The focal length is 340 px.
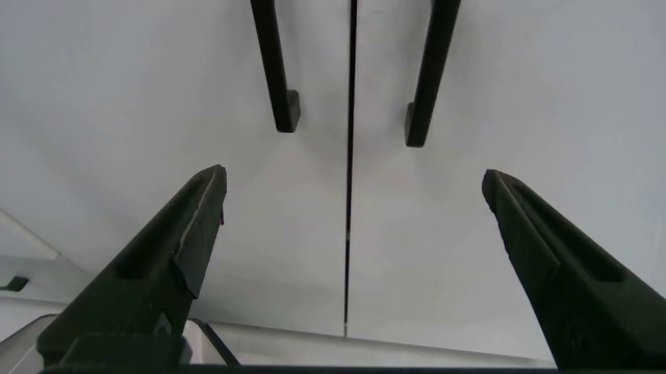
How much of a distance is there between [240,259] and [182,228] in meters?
0.30

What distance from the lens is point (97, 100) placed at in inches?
9.07

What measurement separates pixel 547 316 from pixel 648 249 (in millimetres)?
262

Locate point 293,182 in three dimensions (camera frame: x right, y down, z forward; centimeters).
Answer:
(-2.9, -0.3, 26.7)

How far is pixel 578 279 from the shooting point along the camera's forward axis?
0.247 feet

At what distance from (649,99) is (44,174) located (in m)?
0.45

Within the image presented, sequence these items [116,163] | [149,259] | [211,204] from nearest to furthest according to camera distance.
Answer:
[149,259] < [211,204] < [116,163]

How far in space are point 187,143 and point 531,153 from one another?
0.23 m

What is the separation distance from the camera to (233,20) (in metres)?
0.18

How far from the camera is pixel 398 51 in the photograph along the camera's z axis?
171 mm

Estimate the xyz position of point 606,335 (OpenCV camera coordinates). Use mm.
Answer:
(55, 30, 68)

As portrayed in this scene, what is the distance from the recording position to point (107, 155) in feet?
0.91

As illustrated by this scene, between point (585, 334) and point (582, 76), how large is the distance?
0.14 m

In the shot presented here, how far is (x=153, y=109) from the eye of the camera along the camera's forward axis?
232 millimetres

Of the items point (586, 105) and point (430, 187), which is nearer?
point (586, 105)

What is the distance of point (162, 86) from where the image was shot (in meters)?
0.22

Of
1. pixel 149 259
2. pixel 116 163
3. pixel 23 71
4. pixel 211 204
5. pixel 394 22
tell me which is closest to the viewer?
pixel 149 259

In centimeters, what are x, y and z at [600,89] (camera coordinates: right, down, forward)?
(13.2, -4.8, 16.5)

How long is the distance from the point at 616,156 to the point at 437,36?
144 mm

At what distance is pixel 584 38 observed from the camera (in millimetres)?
149

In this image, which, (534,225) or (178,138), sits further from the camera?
(178,138)

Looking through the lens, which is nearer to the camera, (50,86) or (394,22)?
(394,22)

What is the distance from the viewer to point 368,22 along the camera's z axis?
6.39 inches
